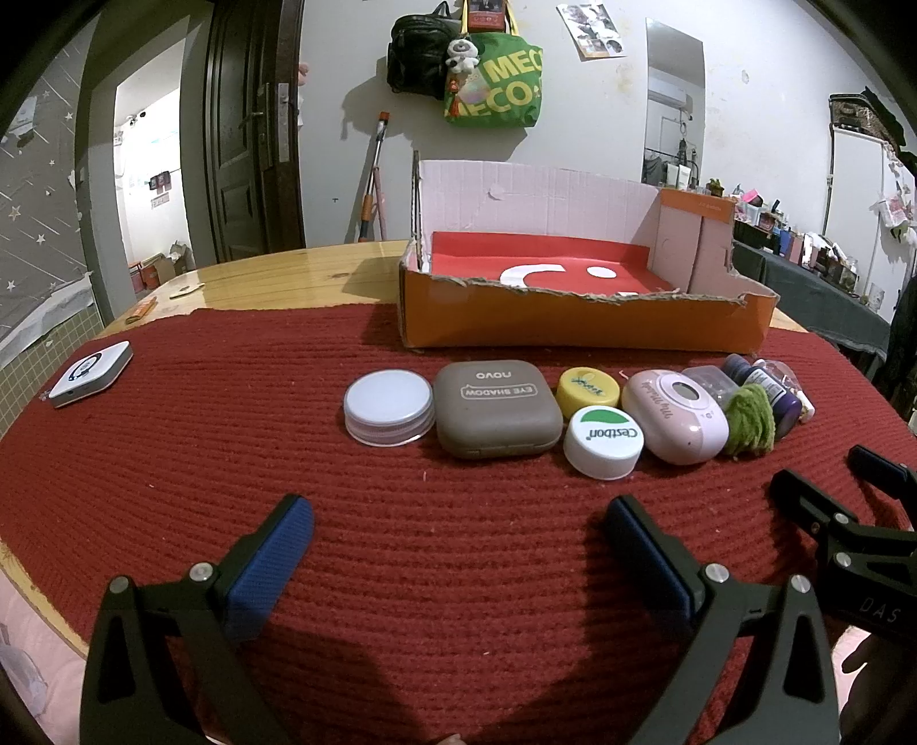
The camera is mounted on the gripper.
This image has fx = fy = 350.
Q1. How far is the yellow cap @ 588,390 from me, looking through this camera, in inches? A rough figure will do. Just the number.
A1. 6

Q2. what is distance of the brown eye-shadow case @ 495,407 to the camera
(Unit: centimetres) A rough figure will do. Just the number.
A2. 13

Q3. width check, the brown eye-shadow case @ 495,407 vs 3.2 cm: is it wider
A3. Yes

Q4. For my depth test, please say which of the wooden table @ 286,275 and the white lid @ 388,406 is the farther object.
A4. wooden table

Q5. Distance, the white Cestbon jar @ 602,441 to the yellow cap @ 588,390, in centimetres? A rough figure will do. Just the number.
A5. 3

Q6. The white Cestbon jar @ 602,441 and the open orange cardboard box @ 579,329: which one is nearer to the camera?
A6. white Cestbon jar

